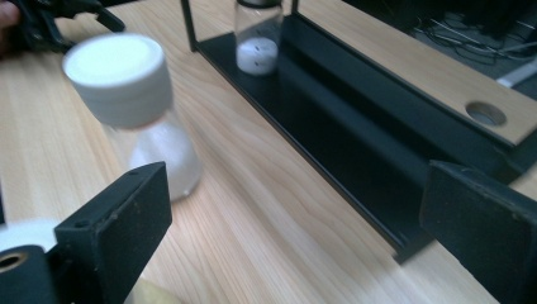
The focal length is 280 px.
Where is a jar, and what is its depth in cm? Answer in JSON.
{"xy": [257, 13], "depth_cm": 30.8}
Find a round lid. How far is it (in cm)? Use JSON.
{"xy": [114, 65], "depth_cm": 15.9}
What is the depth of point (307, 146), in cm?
29.3
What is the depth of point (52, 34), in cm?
33.6
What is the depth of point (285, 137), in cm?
31.0
